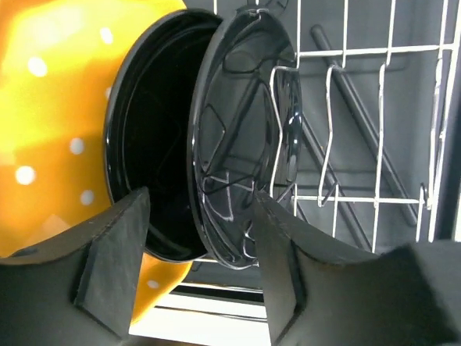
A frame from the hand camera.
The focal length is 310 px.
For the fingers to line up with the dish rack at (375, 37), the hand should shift 132 mm to the right.
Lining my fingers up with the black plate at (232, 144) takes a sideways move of 16 mm to the right.
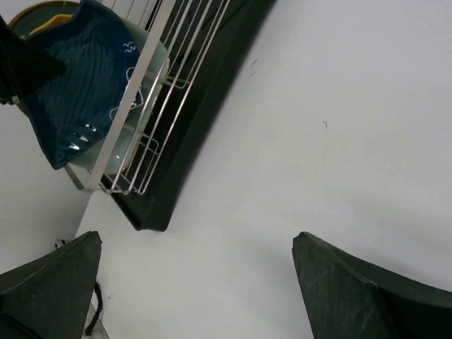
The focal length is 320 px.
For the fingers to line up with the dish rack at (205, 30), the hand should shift 10 mm to the right.
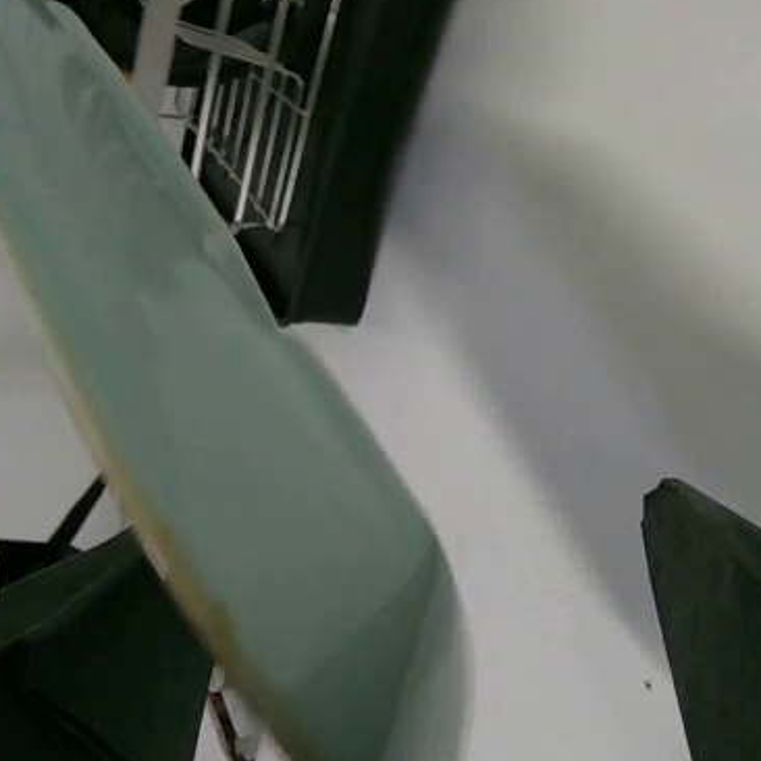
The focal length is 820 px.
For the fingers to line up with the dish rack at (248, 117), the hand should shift 117 mm to the left.
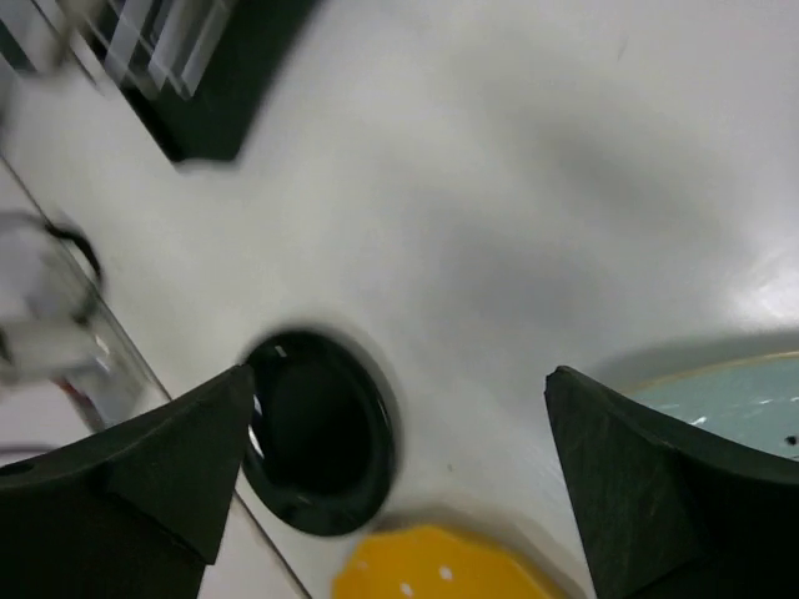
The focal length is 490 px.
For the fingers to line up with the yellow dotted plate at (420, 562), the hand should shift 10 mm to the right.
